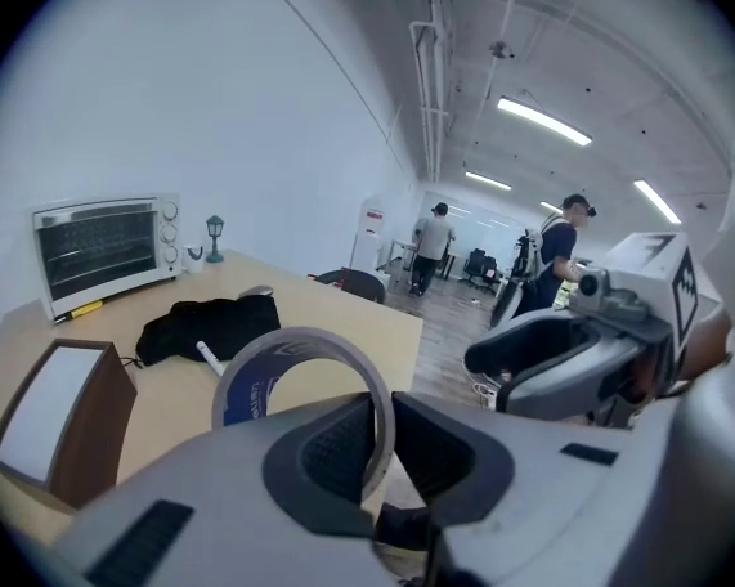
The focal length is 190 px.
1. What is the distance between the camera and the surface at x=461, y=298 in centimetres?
about 377.6 centimetres
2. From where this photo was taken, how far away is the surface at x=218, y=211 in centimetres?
about 75.3 centimetres
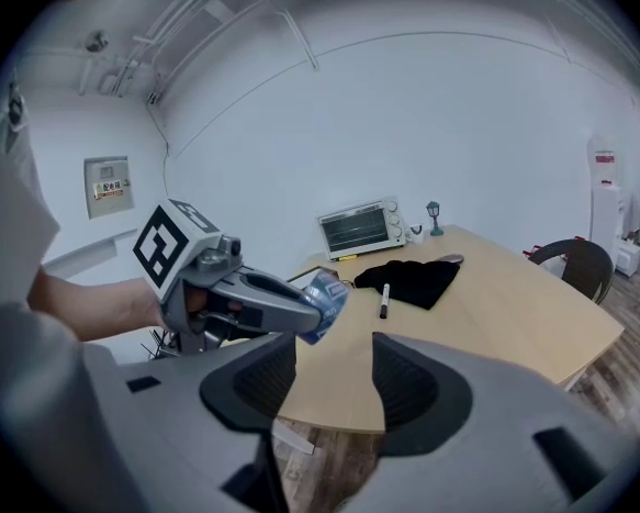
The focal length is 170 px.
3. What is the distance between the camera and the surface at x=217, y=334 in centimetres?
about 14.3 centimetres
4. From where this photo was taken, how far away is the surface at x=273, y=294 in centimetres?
about 15.3 centimetres
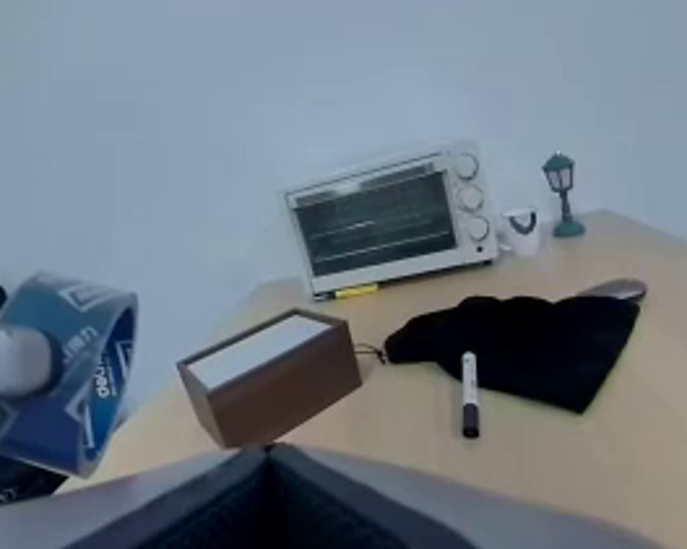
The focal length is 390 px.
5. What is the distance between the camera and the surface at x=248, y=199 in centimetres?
about 108.2 centimetres
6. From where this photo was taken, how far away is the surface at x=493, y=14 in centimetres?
about 88.3 centimetres
